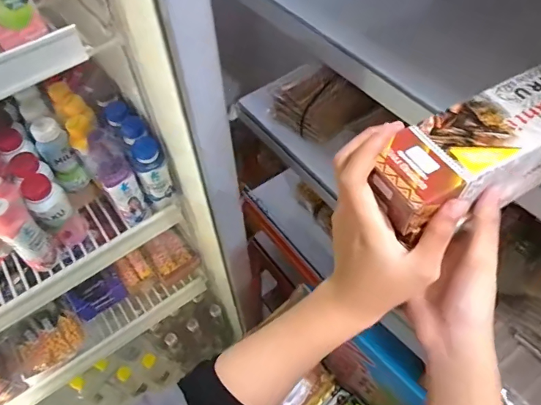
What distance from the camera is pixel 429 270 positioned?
0.294 meters

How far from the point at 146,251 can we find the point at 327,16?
0.597m

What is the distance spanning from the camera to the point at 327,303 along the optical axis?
1.087 feet

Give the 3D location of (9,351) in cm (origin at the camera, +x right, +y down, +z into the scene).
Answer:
(-54.8, 31.3, 83.7)

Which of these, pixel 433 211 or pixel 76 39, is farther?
pixel 76 39

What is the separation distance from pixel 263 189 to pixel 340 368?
18.14 inches

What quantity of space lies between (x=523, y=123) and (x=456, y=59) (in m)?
0.552

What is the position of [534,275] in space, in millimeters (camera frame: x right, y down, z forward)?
(302, 85, 501)

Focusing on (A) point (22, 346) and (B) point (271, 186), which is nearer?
(A) point (22, 346)

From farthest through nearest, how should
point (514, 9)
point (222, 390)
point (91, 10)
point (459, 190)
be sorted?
point (514, 9)
point (91, 10)
point (222, 390)
point (459, 190)

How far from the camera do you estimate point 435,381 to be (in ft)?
1.034

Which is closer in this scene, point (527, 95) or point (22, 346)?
point (527, 95)

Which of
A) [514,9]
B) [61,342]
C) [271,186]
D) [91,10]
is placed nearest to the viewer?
[91,10]

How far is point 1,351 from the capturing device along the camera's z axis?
839 mm

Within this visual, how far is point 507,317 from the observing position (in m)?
0.513

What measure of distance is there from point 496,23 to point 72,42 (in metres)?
0.701

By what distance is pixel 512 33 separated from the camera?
75.5cm

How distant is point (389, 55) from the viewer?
0.763m

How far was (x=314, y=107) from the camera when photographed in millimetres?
684

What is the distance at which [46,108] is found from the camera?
0.728 meters

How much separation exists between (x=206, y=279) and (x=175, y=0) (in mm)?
701

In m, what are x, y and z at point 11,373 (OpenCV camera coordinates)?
(-0.530, 0.350, 0.818)

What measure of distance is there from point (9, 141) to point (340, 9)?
0.582 metres
